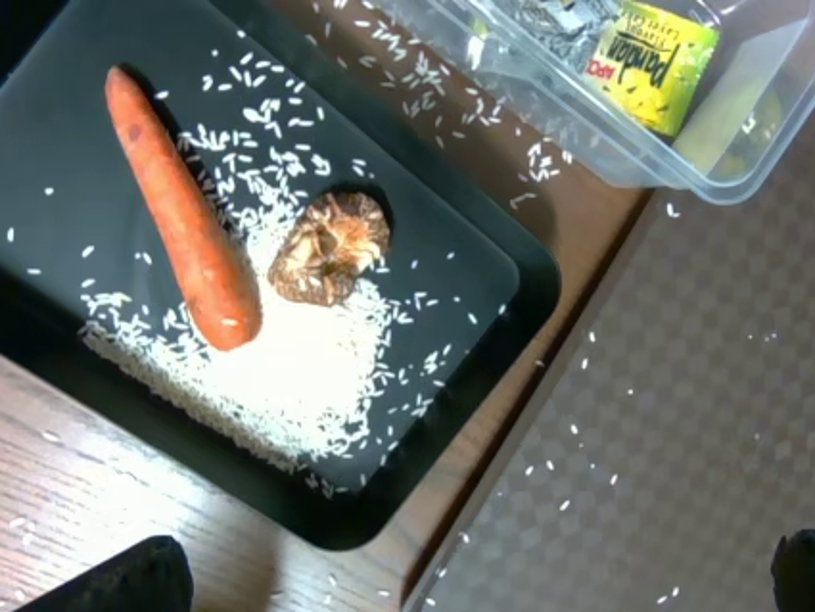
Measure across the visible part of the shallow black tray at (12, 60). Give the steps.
Actual span ≈ 19.5 cm
Edges: (92, 405), (309, 47)
Span in pixels = √((309 − 92)² + (405 − 47)²) = 419 px
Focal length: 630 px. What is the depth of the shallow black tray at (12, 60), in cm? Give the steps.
Depth = focal length × actual span / span in pixels = 630 × 19.5 / 419 = 29.3 cm
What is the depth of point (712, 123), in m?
0.32
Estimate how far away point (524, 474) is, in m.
0.36
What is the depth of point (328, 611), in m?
0.36
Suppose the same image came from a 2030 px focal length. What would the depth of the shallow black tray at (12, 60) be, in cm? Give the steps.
Depth = focal length × actual span / span in pixels = 2030 × 19.5 / 419 = 94.5 cm
